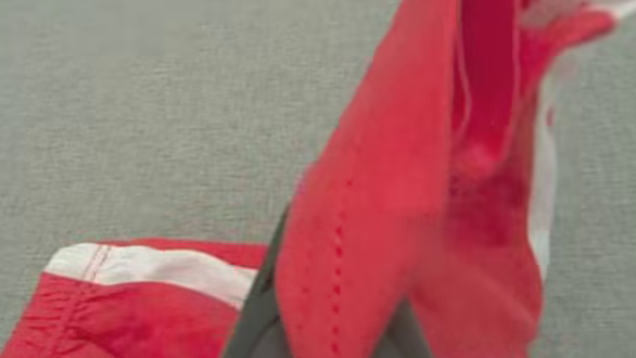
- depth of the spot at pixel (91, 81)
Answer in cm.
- Roughly 28.6 cm from the viewpoint.
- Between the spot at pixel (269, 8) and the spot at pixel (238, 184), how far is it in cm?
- 11.9 cm or so.
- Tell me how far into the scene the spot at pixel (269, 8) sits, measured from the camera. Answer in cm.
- Roughly 30.5 cm.
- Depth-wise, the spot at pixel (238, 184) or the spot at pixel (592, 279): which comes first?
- Closer: the spot at pixel (592, 279)
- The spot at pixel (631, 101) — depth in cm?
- 24.5 cm from the camera.
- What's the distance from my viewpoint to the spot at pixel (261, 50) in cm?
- It's roughly 28.5 cm from the lens.
